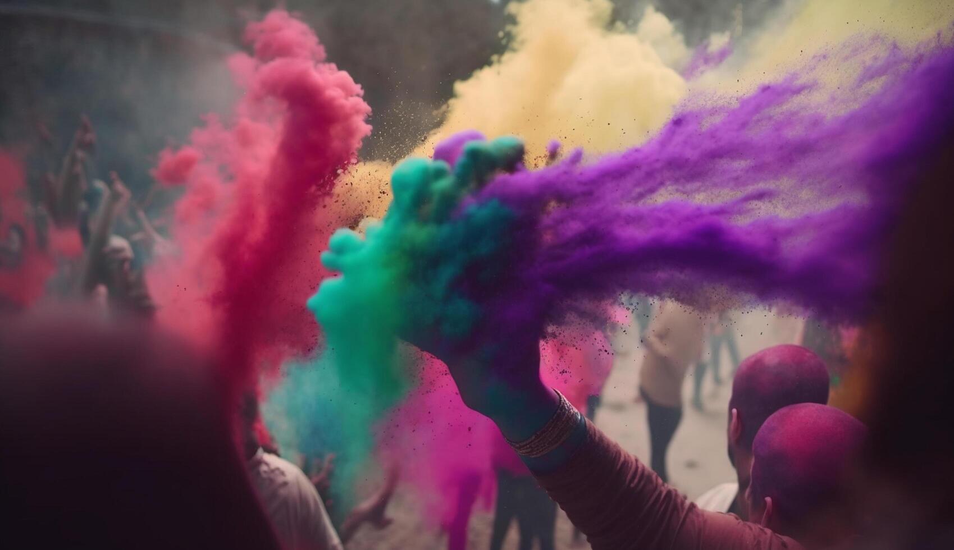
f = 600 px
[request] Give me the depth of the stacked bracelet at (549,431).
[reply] Roughly 55.3 centimetres
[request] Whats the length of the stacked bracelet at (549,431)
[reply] Roughly 6.5 centimetres
